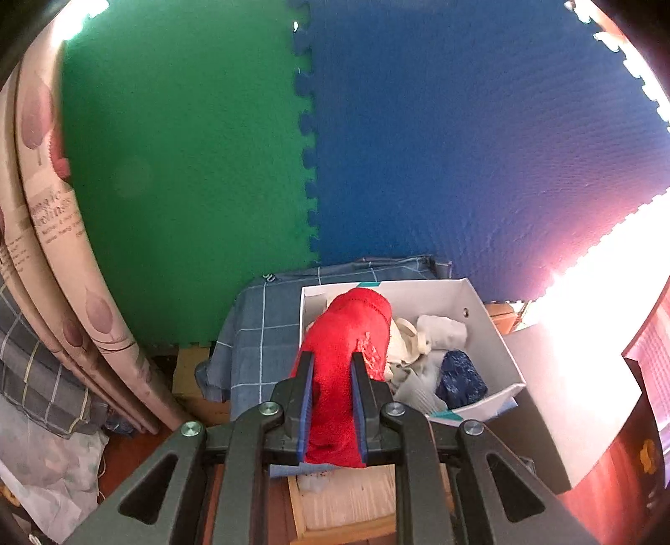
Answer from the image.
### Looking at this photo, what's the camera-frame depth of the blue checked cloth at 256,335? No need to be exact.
It's about 469mm away.

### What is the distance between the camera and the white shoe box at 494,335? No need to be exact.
The camera is 338mm from the white shoe box at 494,335.

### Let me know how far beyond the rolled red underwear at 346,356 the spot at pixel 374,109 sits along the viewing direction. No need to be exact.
By about 249mm.

